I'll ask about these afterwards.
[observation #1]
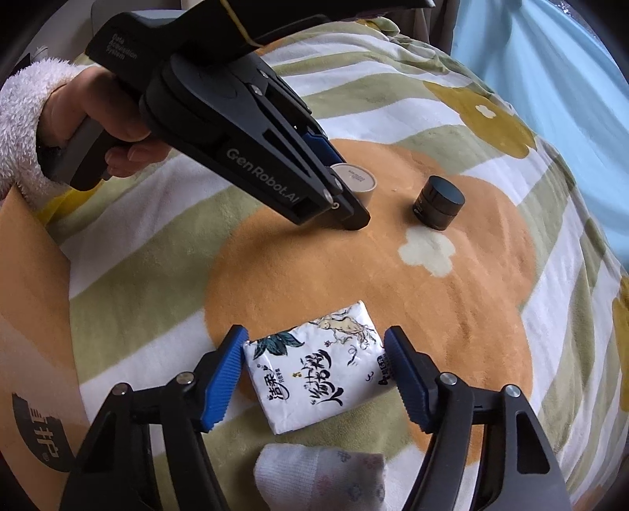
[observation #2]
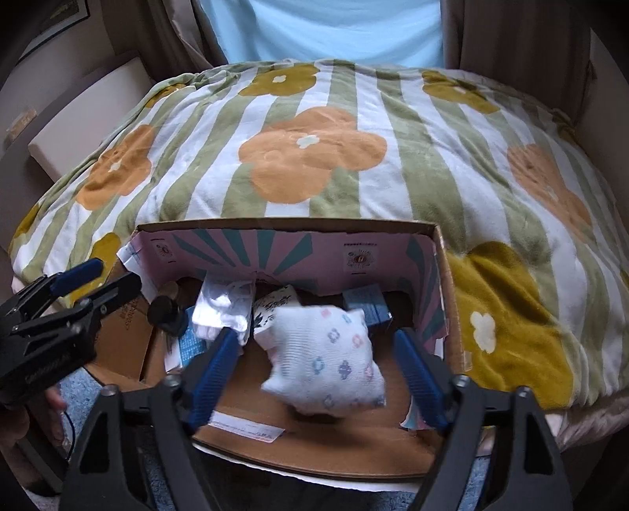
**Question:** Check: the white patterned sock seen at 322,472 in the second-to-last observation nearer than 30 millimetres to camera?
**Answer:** No.

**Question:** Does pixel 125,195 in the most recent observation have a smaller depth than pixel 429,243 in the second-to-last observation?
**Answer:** No.

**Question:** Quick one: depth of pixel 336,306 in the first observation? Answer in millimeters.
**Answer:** 132 millimetres.

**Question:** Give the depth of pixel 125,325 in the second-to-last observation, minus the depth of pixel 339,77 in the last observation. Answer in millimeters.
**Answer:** -422 millimetres.

